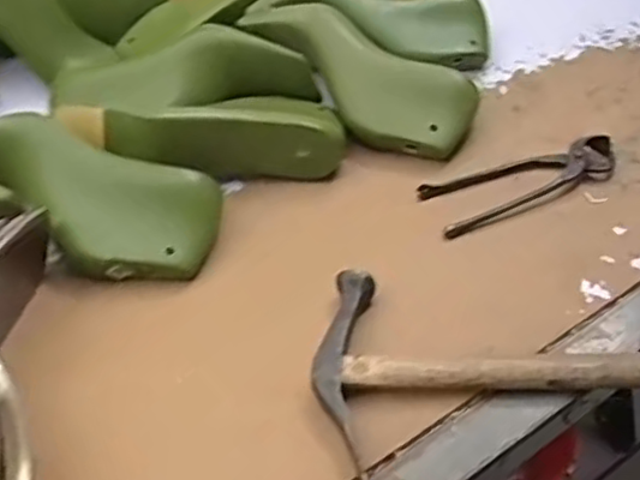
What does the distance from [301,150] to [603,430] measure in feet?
1.599

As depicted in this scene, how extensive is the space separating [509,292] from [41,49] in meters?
0.486

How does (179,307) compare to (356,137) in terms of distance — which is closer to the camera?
(179,307)

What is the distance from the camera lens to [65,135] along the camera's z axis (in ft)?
2.042

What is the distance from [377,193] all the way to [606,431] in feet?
1.422

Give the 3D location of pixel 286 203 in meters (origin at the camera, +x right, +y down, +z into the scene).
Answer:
(-0.026, -0.030, 0.646)

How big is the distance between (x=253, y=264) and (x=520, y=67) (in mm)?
337

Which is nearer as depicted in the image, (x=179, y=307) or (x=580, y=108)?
(x=179, y=307)

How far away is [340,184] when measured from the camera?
0.648m

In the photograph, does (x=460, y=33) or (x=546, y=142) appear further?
(x=460, y=33)

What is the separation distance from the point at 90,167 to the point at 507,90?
14.75 inches

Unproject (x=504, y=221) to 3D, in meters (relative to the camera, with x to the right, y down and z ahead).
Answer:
(0.143, -0.014, 0.585)

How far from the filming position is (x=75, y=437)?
51.8cm

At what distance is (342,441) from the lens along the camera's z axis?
48.1 cm

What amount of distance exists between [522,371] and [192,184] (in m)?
0.285

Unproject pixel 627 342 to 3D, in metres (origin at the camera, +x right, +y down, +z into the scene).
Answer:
(0.212, 0.072, 0.509)

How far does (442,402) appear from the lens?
0.492 m

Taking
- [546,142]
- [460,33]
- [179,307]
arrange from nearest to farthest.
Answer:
[179,307] → [546,142] → [460,33]

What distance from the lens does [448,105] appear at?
643 mm

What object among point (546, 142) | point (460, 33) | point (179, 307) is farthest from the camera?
point (460, 33)

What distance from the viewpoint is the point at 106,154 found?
61.8cm

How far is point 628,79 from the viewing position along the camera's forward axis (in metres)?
0.692

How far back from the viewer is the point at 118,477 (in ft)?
1.650
